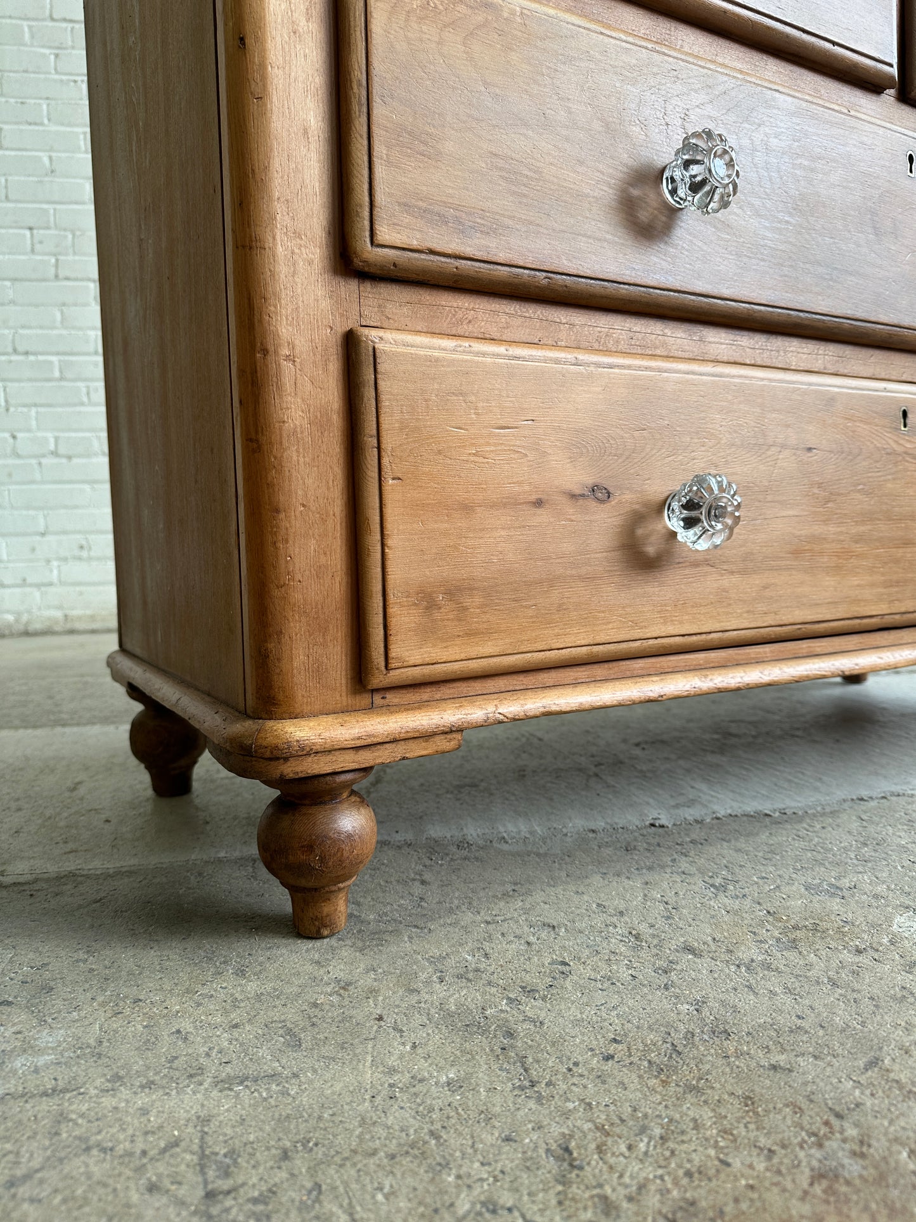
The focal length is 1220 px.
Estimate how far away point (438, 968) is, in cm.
78.4
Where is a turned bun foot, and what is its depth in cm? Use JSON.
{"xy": [317, 846], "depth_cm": 79.9}
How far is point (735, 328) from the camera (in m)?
0.97
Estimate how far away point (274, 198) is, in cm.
75.9
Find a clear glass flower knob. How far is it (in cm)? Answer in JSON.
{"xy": [702, 174], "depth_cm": 88.2}
